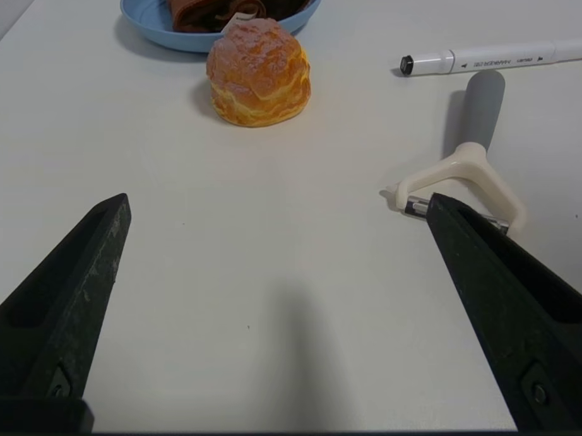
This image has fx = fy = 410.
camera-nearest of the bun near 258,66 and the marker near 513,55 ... the bun
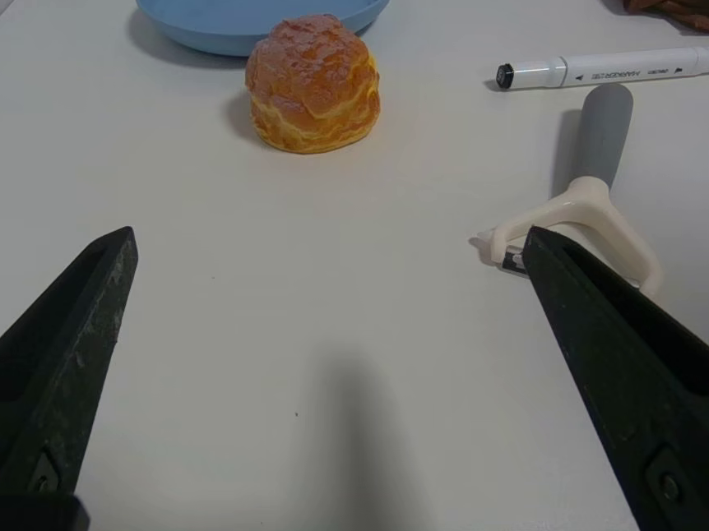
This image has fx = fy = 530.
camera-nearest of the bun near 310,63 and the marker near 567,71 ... the bun
